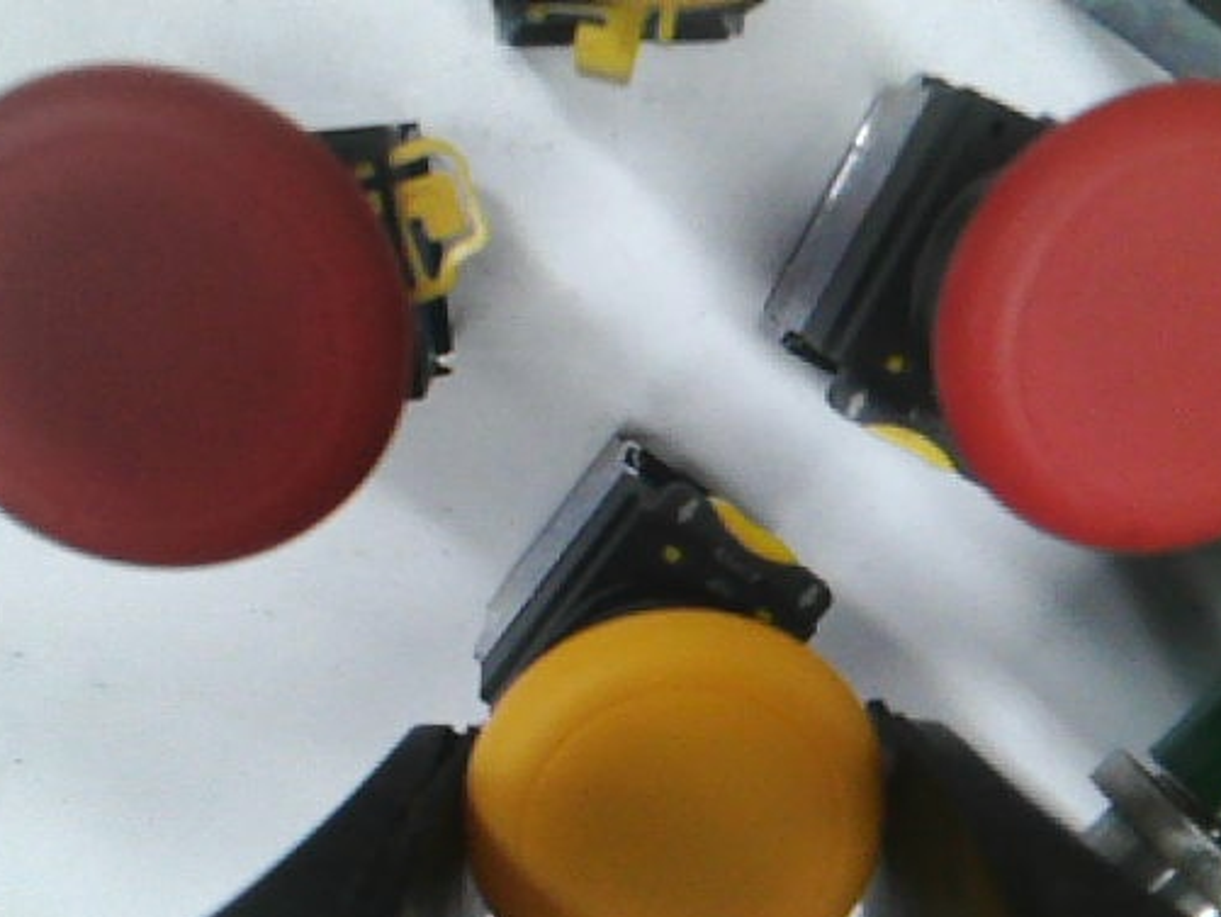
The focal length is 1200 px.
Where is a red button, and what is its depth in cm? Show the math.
Position in the image: (156, 339)
Endpoints: (26, 522), (271, 113)
Size in the image = √((271 - 26)² + (522 - 113)²) = 477 px
Actual size ≈ 3.7 cm
Depth = focal length × actual size / size in the image = 1200 × 3.7 / 477 = 9.3 cm
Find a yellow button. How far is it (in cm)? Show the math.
Position in the image: (674, 779)
Endpoints: (470, 807), (879, 807)
Size in the image = 879 - 470 = 409 px
Actual size ≈ 3.7 cm
Depth = focal length × actual size / size in the image = 1200 × 3.7 / 409 = 10.9 cm
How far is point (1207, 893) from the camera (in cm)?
12.2
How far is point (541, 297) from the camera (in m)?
0.17
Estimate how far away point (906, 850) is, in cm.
10.6
